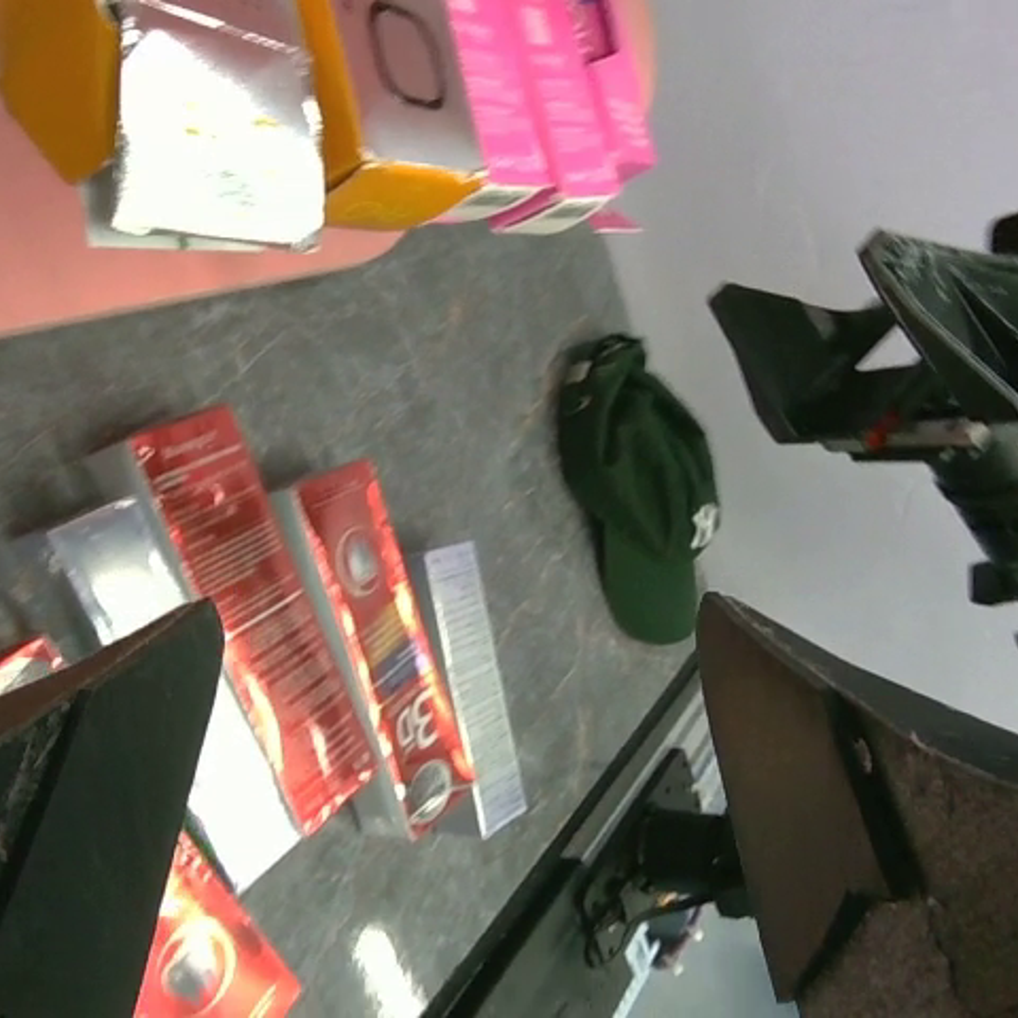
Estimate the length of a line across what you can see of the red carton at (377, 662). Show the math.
Physical size ≈ 19.5 cm
Edges: (324, 475), (426, 832)
Apparent size = √((426 − 324)² + (832 − 475)²) = 371 px
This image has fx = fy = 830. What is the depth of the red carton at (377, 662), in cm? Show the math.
Depth = focal length × physical size ÷ apparent size = 830 × 19.5 ÷ 371 = 43.6 cm
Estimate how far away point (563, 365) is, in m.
0.69
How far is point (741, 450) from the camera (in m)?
0.82
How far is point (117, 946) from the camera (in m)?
0.10
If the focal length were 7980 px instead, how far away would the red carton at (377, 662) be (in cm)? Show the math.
Depth = focal length × physical size ÷ apparent size = 7980 × 19.5 ÷ 371 = 419.4 cm
